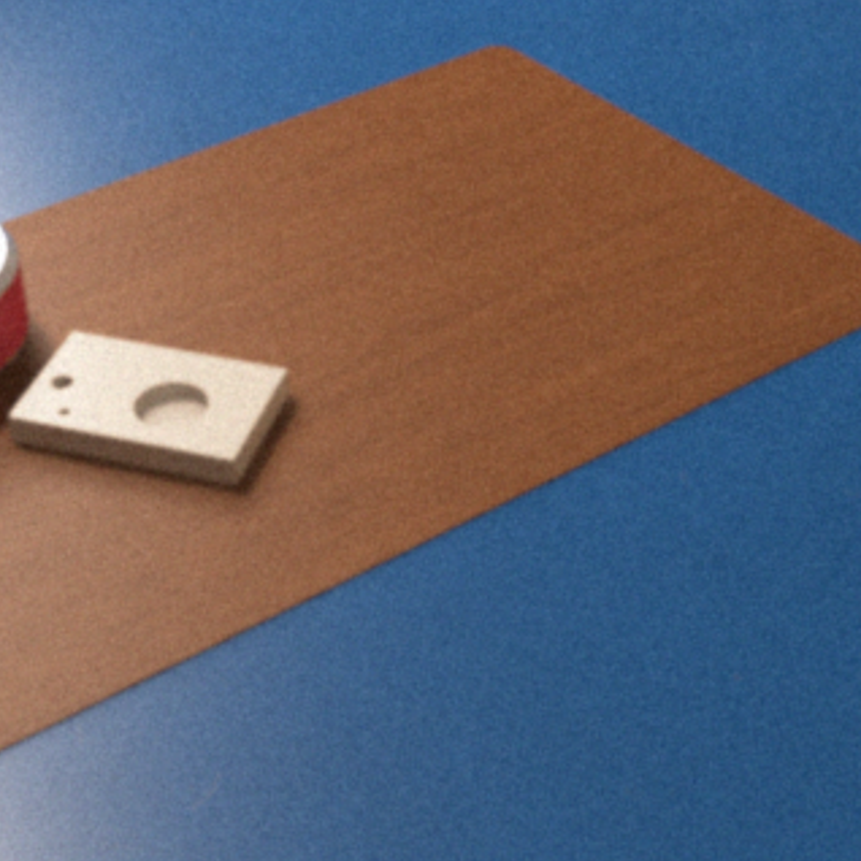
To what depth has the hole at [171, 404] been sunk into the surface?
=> 0.6cm.
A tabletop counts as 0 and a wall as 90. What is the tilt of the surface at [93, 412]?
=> 0 degrees.
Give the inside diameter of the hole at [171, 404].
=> 2.5cm.
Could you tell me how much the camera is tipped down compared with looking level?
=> 39 degrees.
